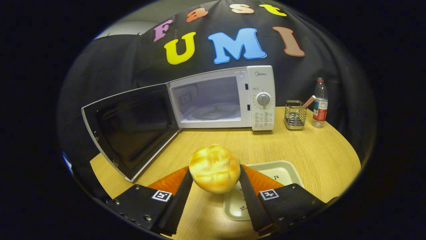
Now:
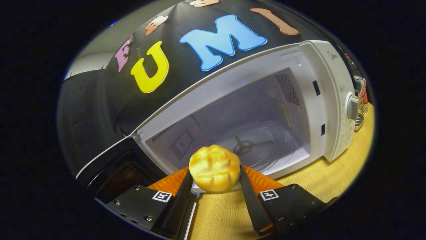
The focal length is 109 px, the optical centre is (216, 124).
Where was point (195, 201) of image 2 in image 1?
[175, 131]
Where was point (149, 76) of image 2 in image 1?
[178, 53]
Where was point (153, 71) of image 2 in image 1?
[182, 51]
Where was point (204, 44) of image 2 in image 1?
[222, 45]
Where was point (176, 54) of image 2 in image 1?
[202, 45]
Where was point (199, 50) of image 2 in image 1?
[217, 48]
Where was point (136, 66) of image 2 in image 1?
[170, 43]
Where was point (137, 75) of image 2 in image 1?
[168, 49]
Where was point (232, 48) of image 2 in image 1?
[239, 54]
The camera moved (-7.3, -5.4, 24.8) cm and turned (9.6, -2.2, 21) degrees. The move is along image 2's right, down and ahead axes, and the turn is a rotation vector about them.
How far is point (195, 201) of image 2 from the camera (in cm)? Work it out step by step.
Same point in image 1: (175, 131)
Lens distortion: too large to triangulate
Depth ≈ 20.4 cm
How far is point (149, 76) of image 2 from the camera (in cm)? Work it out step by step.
Same point in image 1: (178, 53)
Lens distortion: too large to triangulate
Depth ≈ 46.7 cm
